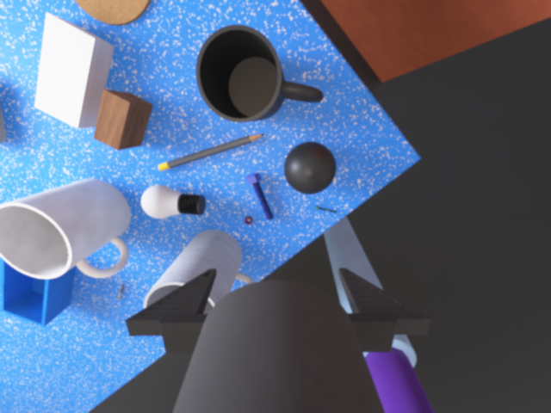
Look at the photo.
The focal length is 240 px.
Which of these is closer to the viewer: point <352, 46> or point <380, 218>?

Point <352, 46>

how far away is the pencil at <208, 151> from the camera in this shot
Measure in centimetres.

28.6 centimeters

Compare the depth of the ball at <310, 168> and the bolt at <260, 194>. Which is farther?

The bolt

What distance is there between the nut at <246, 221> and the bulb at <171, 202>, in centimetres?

9.4 centimeters

